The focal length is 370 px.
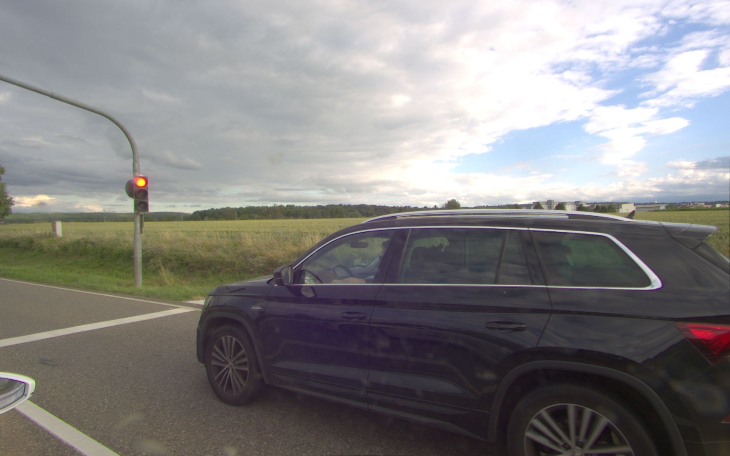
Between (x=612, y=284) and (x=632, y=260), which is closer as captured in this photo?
(x=612, y=284)

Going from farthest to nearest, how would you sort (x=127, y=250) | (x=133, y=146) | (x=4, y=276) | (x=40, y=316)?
(x=127, y=250) > (x=4, y=276) > (x=133, y=146) > (x=40, y=316)

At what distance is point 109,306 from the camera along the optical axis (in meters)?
8.23

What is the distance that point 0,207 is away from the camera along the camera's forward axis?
119ft

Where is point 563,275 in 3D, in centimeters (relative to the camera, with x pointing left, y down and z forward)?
(-115, 23, 218)

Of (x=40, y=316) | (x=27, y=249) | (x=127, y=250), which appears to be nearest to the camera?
(x=40, y=316)

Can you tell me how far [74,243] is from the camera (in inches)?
892

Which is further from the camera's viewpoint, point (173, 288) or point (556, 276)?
point (173, 288)

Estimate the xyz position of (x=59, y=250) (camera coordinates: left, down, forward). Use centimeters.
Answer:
(1870, 92, 2285)

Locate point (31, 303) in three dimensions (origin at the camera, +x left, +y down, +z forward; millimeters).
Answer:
(7749, 1533, 8661)

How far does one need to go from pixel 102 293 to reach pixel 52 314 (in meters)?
2.78

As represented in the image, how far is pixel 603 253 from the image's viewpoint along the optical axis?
213cm

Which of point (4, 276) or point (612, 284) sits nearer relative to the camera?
point (612, 284)

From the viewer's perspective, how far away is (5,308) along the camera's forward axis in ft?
26.3

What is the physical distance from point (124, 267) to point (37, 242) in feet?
46.1

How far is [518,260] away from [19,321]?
8.56 meters

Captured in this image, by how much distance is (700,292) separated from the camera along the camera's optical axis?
1779mm

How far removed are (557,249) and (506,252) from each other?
0.29 metres

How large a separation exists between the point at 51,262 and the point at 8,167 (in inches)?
1032

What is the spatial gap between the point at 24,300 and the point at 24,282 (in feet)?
16.8

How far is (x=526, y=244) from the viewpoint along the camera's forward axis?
7.37 feet

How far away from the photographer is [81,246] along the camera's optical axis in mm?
21888

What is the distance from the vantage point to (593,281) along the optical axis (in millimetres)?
2008
